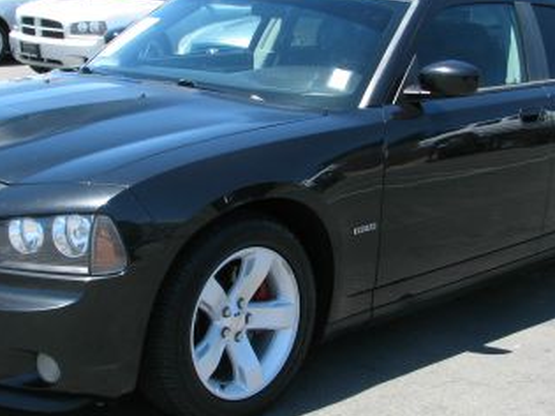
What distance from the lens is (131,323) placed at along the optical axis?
3.65m

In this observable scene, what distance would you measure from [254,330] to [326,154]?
0.71 metres

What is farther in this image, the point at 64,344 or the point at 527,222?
the point at 527,222

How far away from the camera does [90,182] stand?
365 centimetres

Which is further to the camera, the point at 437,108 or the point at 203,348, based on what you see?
the point at 437,108

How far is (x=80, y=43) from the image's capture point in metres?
14.2

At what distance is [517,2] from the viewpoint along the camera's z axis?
5431 millimetres

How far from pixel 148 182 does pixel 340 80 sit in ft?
4.05

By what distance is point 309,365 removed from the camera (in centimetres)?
481

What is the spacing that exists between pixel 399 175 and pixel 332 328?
661mm

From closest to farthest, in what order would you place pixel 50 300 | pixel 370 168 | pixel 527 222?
pixel 50 300 → pixel 370 168 → pixel 527 222

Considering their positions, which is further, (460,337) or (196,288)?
(460,337)

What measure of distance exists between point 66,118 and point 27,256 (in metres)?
0.75

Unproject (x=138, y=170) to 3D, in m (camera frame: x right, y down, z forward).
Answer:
(-0.46, -0.12, 3.72)

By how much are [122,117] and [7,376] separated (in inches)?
42.8

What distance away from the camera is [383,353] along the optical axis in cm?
503

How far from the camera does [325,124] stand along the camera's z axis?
4.32 meters

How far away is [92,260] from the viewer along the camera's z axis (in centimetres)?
358

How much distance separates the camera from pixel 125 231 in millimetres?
3590

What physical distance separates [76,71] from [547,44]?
2.28 meters

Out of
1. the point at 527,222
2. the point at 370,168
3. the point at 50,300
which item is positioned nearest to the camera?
the point at 50,300

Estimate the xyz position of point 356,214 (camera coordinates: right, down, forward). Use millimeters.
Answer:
(304, 24, 4328)

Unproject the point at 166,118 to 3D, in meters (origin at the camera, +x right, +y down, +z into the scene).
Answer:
(-0.41, -0.33, 4.21)
